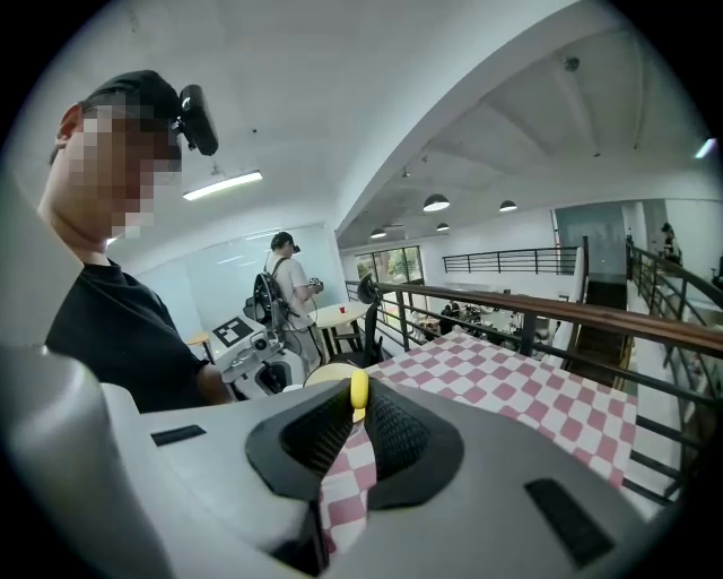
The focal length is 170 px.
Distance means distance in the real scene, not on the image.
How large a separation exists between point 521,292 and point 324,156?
595.0cm

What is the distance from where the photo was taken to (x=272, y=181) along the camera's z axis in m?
2.493

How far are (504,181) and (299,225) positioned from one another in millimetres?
5059

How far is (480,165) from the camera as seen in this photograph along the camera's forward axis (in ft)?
8.997

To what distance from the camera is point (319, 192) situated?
283.8cm

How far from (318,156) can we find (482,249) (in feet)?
18.027

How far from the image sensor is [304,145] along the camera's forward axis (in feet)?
6.153

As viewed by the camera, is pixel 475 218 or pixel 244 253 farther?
pixel 475 218

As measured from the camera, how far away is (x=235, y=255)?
2683 millimetres

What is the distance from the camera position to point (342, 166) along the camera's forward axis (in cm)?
197.5

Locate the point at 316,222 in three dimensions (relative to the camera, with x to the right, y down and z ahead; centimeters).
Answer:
(-84.3, -128.7, 292.4)

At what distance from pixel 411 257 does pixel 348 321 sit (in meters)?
5.042

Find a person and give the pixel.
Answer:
[289,290]

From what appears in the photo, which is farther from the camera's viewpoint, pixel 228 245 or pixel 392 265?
pixel 392 265

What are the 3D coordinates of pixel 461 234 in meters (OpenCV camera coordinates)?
(3.602, -2.111, 5.524)

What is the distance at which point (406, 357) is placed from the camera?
2.742ft

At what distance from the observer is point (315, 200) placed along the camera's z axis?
2.853m

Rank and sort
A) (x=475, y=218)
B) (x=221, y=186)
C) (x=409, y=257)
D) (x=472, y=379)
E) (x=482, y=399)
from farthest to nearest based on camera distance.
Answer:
(x=409, y=257) > (x=475, y=218) > (x=221, y=186) > (x=472, y=379) > (x=482, y=399)
